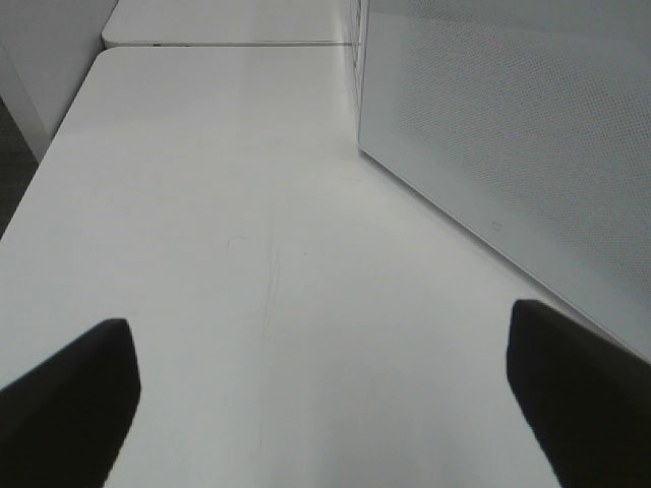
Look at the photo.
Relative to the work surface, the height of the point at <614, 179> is 13.9 cm.
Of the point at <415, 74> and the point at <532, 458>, the point at <415, 74> is higher.
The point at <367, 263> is 0.0 cm above the work surface.
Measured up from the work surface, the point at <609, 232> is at 9.7 cm.
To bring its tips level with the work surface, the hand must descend 25.8 cm.
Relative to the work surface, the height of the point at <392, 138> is 5.0 cm.
